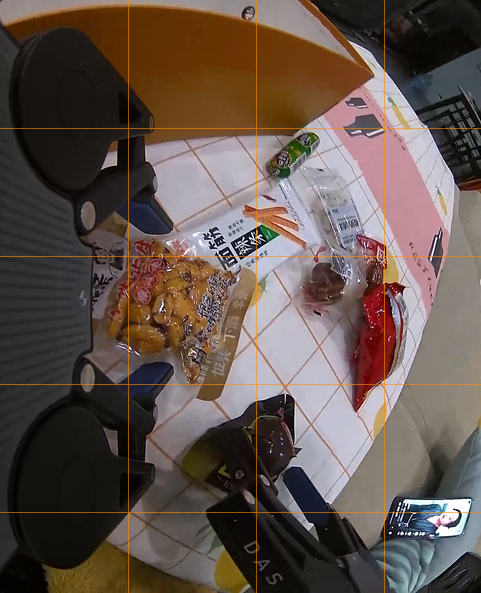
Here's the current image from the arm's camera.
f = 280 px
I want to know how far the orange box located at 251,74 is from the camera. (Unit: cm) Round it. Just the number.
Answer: 13
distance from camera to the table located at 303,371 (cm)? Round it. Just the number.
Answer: 21
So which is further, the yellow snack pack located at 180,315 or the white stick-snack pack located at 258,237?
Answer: white stick-snack pack
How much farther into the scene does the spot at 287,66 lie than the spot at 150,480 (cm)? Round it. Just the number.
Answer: 4
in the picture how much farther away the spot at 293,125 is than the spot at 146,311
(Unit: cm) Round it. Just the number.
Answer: 9
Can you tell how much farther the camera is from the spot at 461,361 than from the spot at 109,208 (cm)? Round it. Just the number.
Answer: 37
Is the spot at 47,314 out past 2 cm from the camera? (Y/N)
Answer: Y.
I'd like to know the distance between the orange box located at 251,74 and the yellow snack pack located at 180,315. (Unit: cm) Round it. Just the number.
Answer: 15
